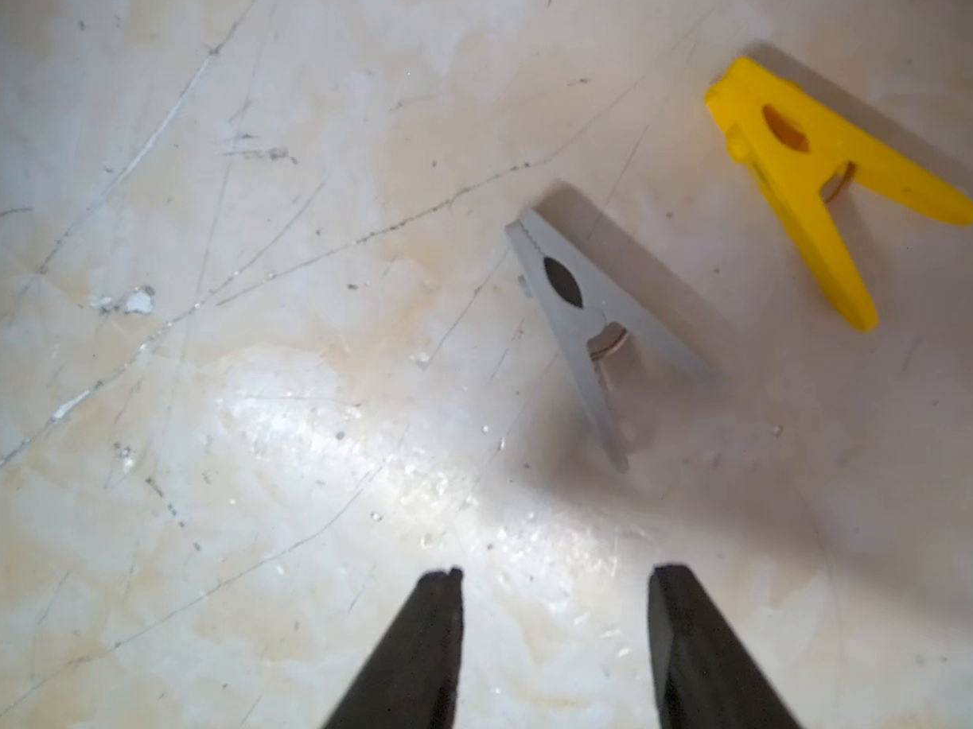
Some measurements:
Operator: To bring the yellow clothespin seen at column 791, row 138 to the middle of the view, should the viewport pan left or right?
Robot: right
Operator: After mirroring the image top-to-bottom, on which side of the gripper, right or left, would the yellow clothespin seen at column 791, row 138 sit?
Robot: right
